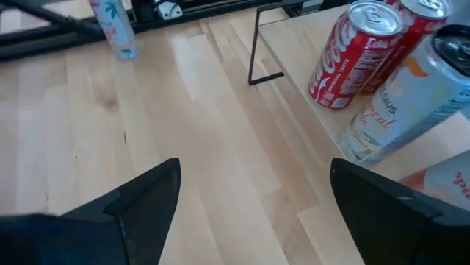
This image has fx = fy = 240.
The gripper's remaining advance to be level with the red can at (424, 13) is 17.2 centimeters.
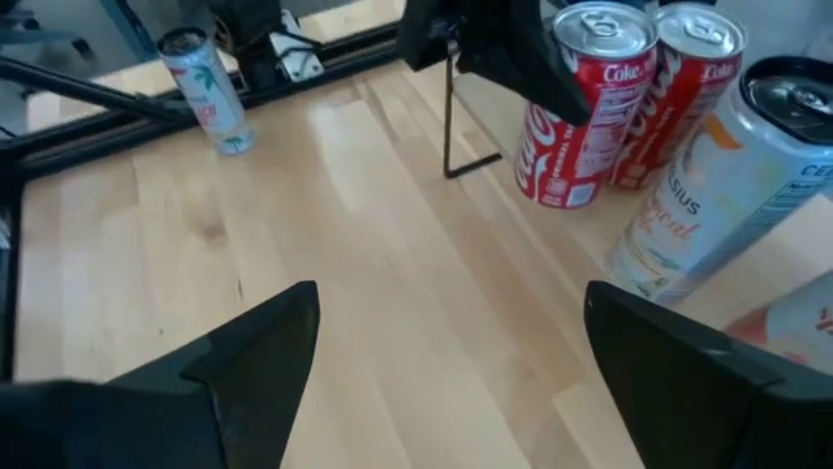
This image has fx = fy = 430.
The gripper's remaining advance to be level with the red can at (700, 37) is 18.0 centimeters.
